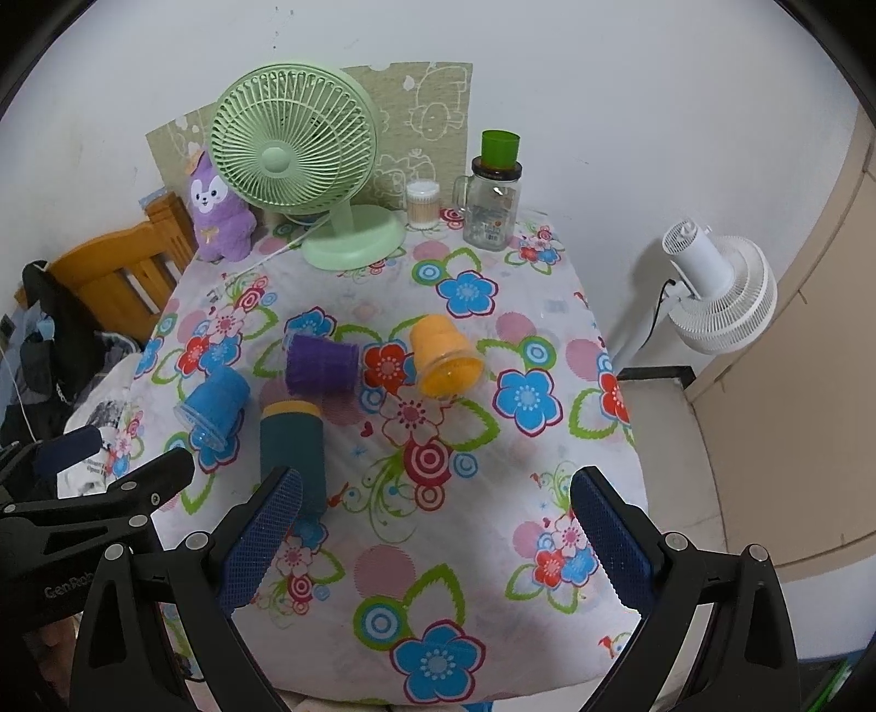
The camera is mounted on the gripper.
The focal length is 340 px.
### Any idea how wide the orange cup near column 448, row 364 is (millimetres)?
64 mm

### What is the real-world size of the orange cup near column 448, row 364 at its longest (millimetres)?
90 mm

### The green desk fan near column 293, row 132 or the white fan near column 719, row 307, farther from camera?
the white fan

### Range to the blue cup near column 214, row 404 (millimetres)?
307 mm

### How much distance separates the camera from the orange cup near column 448, row 364 (millimetres)?
331 mm

